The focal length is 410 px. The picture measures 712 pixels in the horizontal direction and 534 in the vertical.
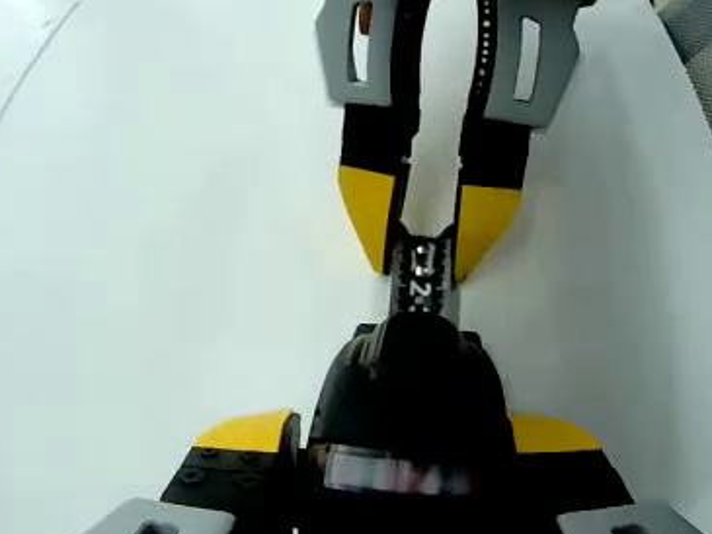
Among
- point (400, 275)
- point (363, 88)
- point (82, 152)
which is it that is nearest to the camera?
point (363, 88)

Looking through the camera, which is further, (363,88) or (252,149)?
(252,149)

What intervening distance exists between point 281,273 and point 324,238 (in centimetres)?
2.6

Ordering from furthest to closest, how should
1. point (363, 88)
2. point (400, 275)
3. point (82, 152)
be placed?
point (82, 152), point (400, 275), point (363, 88)

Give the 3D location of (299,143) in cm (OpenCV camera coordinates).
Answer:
(-3.2, -6.6, 21.5)

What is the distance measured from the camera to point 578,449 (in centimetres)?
8.2

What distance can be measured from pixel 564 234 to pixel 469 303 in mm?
59

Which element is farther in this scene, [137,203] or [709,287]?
[137,203]

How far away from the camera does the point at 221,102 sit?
0.231 meters

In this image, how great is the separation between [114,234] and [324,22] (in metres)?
0.171

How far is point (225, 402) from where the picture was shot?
0.178m

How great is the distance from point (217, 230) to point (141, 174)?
0.070 m

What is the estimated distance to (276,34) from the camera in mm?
245

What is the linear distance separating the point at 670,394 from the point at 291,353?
0.589 ft

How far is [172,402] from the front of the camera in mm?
177

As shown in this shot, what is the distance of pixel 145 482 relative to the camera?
16.5 cm

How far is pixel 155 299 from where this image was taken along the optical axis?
19.5 centimetres

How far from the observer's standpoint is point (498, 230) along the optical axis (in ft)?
0.476

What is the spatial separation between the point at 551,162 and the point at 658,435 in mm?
150

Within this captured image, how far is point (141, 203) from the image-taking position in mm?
214

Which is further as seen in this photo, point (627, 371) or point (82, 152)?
point (82, 152)

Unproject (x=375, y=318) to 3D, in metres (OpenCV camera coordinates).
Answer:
(0.008, 0.023, 0.182)

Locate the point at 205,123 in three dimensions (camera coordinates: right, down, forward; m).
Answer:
(-0.093, -0.083, 0.227)
